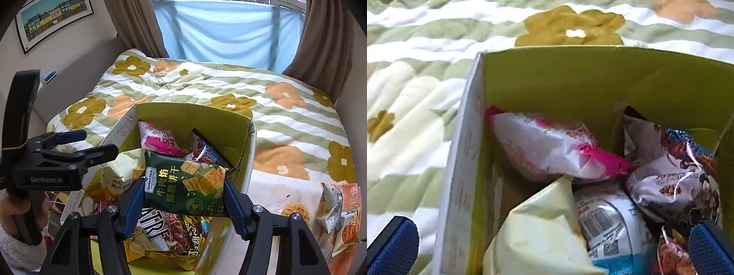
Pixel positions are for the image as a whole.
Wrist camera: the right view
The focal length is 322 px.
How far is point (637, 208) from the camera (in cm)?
21.9
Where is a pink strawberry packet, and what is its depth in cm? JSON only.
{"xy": [549, 144], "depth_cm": 23.6}
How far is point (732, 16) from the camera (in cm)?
89.0
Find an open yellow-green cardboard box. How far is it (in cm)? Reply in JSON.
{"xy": [607, 76], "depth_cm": 25.5}
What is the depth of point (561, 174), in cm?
22.8
